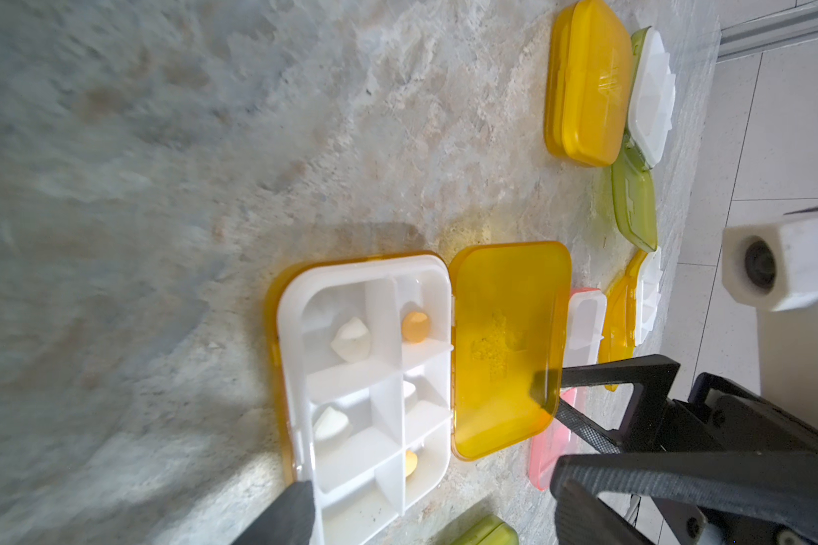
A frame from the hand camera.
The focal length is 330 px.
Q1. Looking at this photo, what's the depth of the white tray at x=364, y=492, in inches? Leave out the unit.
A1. 4.9

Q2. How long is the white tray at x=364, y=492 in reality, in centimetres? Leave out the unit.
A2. 9.5

